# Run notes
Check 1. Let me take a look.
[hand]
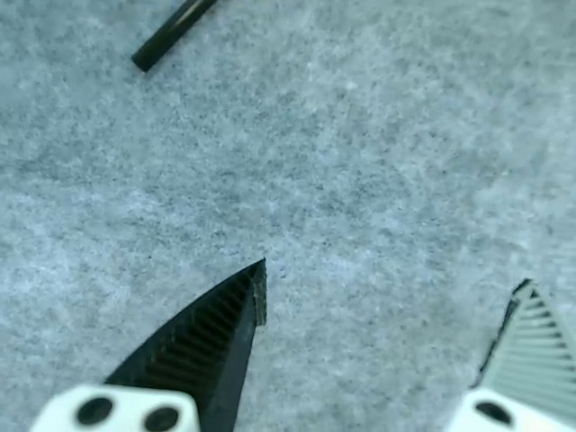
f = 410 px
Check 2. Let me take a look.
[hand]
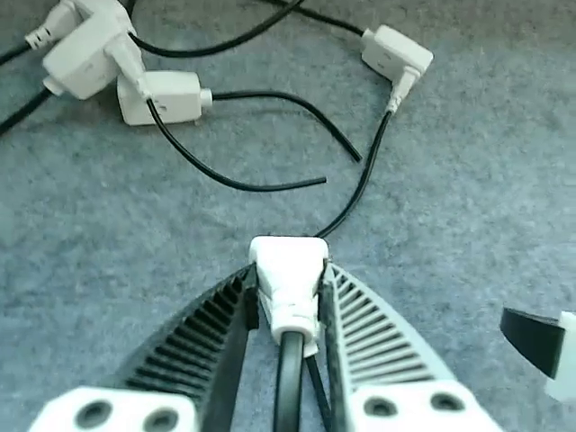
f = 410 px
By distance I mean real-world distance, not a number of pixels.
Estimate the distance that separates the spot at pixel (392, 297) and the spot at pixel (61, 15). Close to 27.9 centimetres.
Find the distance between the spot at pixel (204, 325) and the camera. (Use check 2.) Maybe 10.0 centimetres.
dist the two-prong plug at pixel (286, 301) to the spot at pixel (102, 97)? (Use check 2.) 22.1 centimetres or so.
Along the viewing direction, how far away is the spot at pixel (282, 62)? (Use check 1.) 11.0 centimetres from the camera.
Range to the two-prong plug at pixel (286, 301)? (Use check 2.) Roughly 11.4 centimetres from the viewpoint.
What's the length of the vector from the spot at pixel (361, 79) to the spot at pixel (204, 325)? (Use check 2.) Just about 27.5 centimetres.
